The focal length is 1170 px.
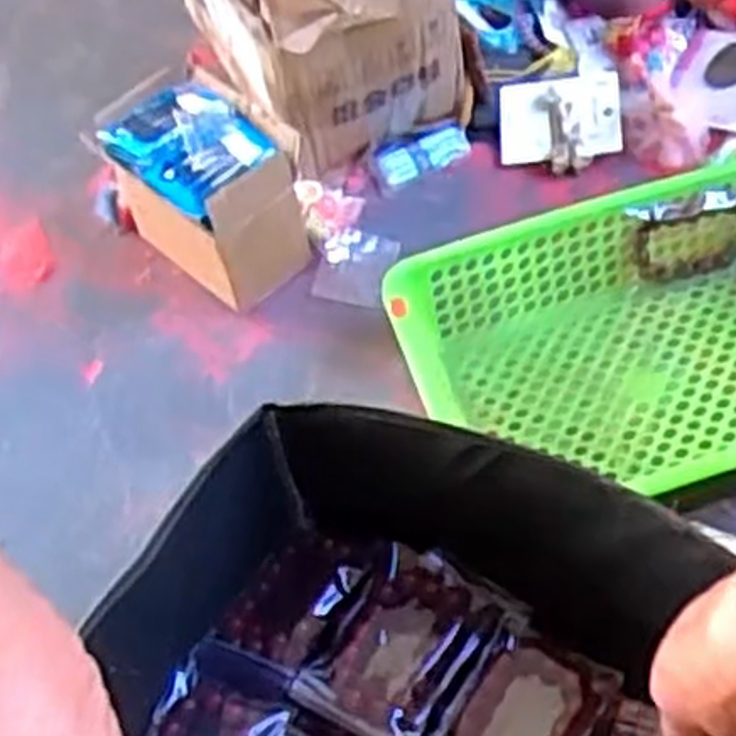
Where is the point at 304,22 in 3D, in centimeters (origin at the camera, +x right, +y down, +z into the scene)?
(-4.4, -24.2, 82.8)

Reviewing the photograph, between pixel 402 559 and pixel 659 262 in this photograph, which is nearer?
pixel 402 559

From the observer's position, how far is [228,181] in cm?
86.0

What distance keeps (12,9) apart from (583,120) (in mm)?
605

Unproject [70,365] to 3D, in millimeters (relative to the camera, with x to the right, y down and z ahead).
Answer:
(-237, -2, 942)

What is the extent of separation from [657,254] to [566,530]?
1.027 feet

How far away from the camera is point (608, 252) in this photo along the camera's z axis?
88.1 centimetres

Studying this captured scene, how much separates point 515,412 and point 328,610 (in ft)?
0.737

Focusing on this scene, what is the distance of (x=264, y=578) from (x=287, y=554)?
0.021 meters

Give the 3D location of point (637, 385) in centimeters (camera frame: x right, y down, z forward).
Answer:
(19.9, 1.3, 85.3)

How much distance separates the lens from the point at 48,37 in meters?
1.178

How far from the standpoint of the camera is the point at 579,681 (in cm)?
66.2

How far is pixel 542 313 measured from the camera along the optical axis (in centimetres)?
89.3

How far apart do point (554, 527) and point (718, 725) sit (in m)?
0.205

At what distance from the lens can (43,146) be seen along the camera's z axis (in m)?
1.080

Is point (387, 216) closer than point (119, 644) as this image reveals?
No

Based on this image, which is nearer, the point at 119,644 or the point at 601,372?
the point at 119,644

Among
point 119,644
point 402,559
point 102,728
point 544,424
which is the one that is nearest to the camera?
point 102,728

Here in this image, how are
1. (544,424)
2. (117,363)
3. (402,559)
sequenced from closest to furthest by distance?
1. (402,559)
2. (544,424)
3. (117,363)

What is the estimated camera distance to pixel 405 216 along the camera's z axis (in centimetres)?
96.8

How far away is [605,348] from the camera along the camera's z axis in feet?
2.879

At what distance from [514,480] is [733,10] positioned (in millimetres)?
566

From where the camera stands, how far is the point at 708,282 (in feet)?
2.940
